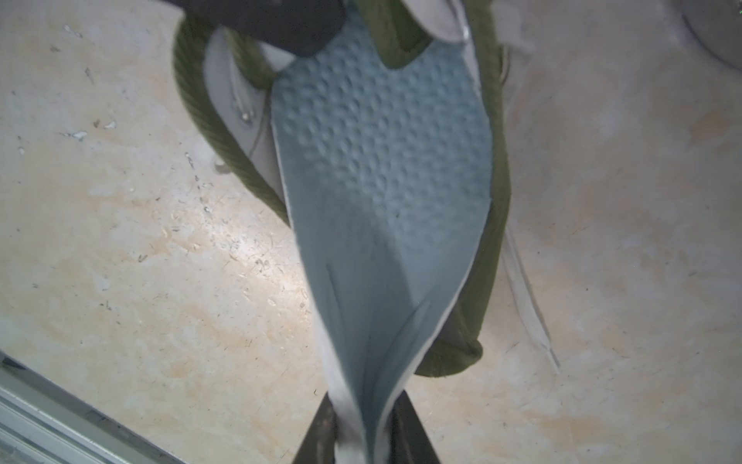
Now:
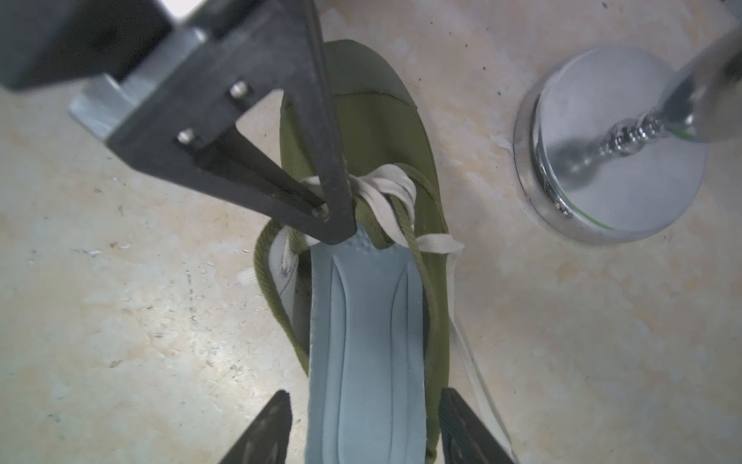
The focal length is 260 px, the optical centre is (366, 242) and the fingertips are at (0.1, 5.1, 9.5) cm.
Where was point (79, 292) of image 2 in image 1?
[82, 184]
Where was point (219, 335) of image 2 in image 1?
[237, 228]
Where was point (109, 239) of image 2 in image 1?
[90, 116]
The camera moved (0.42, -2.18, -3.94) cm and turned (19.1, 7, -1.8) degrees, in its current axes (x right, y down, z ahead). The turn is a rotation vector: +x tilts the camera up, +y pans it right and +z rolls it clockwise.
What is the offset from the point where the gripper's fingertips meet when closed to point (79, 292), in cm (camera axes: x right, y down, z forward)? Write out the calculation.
Same point in image 1: (82, 184)
Lens distortion: small
With the camera's turn undone = (82, 184) rotated by (-19.1, -7, 1.8) degrees = (12, 259)
Parallax in x = 12 - 79 = -67 px
Pixels from centre = 12 - 366 = -354 px
Depth = (focal length * move right - pixels from centre * move ahead) / parallax = (260 * 0.42 - (-354) * (-3.94)) / (-67) = (109.2 - 1394.76) / (-67) = -1285.56 / (-67) = 19.2 cm
Right of the camera ≈ -21.3 cm
Down from the camera ≈ 3.4 cm
From the fingertips = (right, down, depth) - fingertips = (-21.3, 3.4, 19.2) - (0.1, 5.1, 9.5) = (-21.4, -1.7, 9.7) cm
Would the fingertips close on that exact spot? no
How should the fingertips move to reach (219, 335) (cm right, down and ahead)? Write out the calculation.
Same point in image 1: (237, 228)
Lens distortion: small
With the camera's turn undone = (237, 228) rotated by (-19.1, -7, 1.8) degrees = (188, 314)
Parallax in x = 188 - 219 = -31 px
Pixels from centre = 188 - 366 = -178 px
Depth = (focal length * move right - pixels from centre * move ahead) / parallax = (260 * 0.42 - (-178) * (-3.94)) / (-31) = (109.2 - 701.32) / (-31) = -592.12 / (-31) = 19.1 cm
Right of the camera ≈ -10.8 cm
Down from the camera ≈ 6.3 cm
From the fingertips = (right, down, depth) - fingertips = (-10.8, 6.3, 19.1) - (0.1, 5.1, 9.5) = (-10.9, 1.2, 9.6) cm
Would the fingertips close on that exact spot? no
